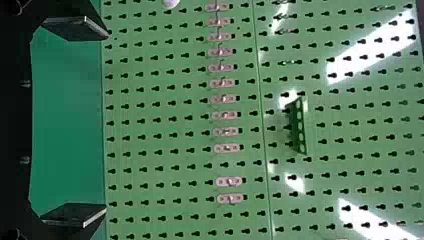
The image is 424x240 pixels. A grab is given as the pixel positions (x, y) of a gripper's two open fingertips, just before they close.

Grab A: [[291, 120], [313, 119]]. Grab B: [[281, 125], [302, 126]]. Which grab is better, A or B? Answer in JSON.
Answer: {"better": "A", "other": "finger_hits_object"}

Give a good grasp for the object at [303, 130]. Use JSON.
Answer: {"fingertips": [[290, 124], [315, 127]]}

